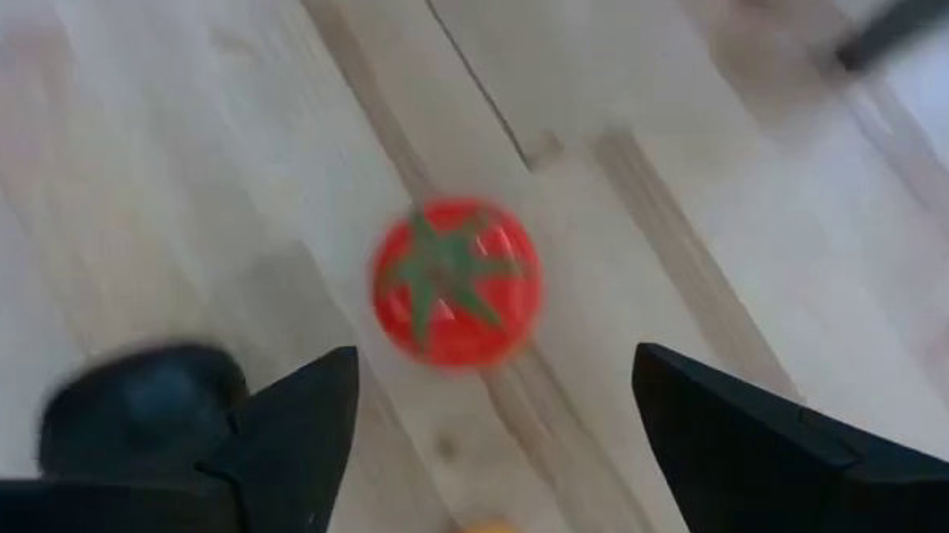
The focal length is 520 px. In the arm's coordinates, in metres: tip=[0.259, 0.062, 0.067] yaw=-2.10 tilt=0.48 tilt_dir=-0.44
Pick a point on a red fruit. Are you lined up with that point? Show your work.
Red fruit: pixel (456, 265)
Going straight down, the gripper lands at: (500, 362)
Error right in the image: about -0.013 m
Error up in the image: about 0.028 m
Image right, in the arm's axes = (cos(yaw), sin(yaw)) = (cos(-2.10), sin(-2.10)) = (-0.505, -0.863)
Image up, in the arm's axes = (-sin(yaw), cos(yaw)) = (0.863, -0.505)
Move = error right * image right + error up * image up = -0.013 * (-0.505, -0.863) + 0.028 * (0.863, -0.505) = (0.031, -0.003) m
New position = tip + move = (0.259, 0.062) + (0.031, -0.003) = (0.290, 0.059) m
Length of the move = sqrt(0.031^2 + (-0.003)^2) = 0.031 m
Lined up (within 0.02 m)? 0.031 >= 0.02, so no
